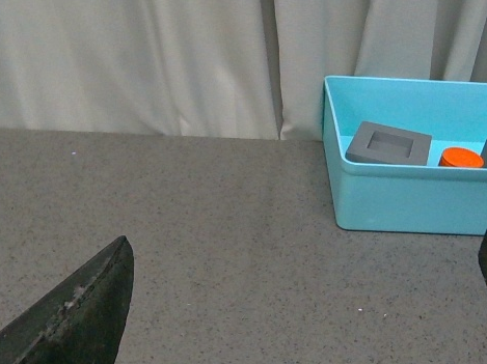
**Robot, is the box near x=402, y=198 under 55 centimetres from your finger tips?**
yes

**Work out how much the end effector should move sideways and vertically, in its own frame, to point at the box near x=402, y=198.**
14.4 centimetres to the right / 18.5 centimetres down

